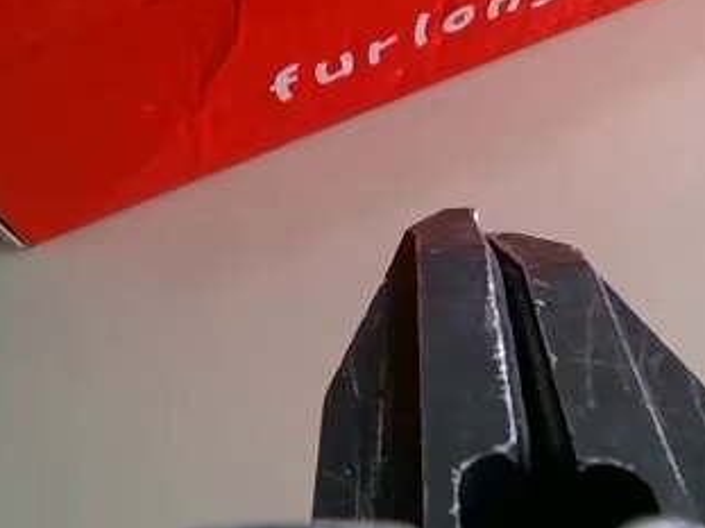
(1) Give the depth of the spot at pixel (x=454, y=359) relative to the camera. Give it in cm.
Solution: approximately 6.9 centimeters
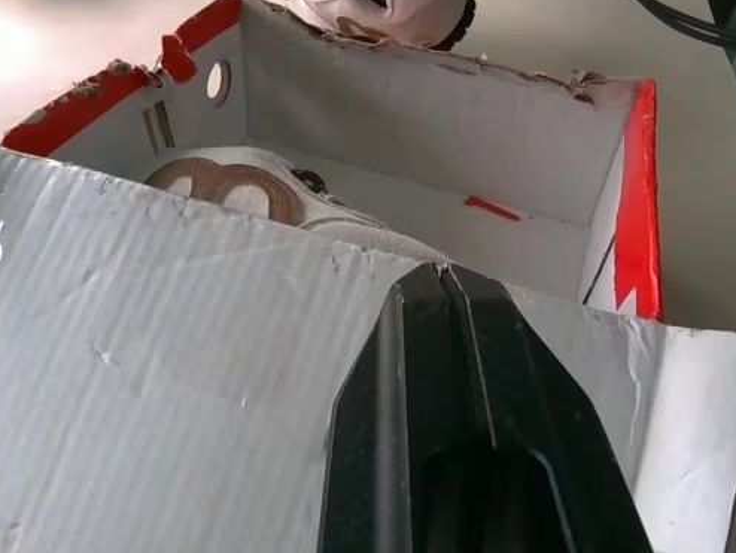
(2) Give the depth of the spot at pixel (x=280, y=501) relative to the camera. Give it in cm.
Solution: approximately 10.4 centimeters
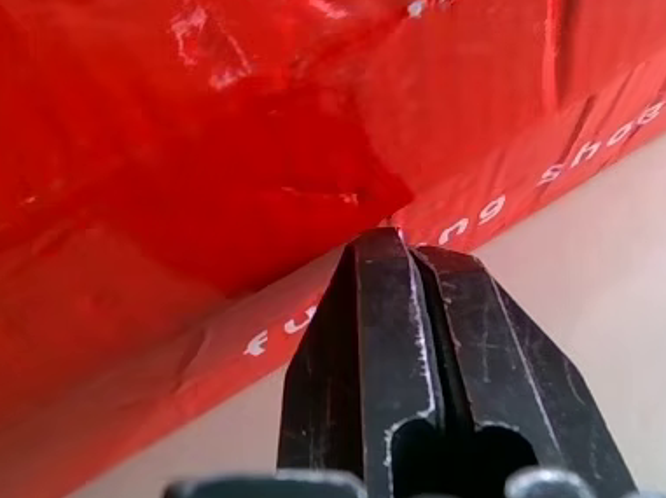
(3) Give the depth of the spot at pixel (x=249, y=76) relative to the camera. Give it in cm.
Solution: approximately 7.4 centimeters
